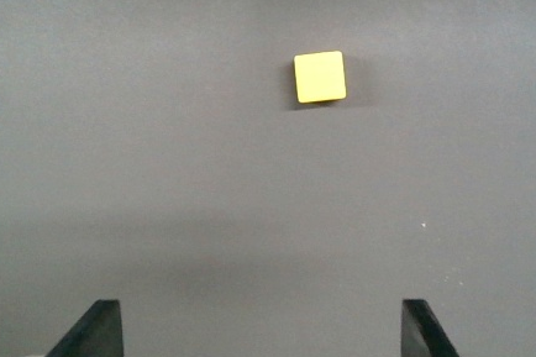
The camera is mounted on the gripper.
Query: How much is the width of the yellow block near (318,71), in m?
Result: 0.049 metres
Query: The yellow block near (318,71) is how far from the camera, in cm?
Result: 49.6 centimetres
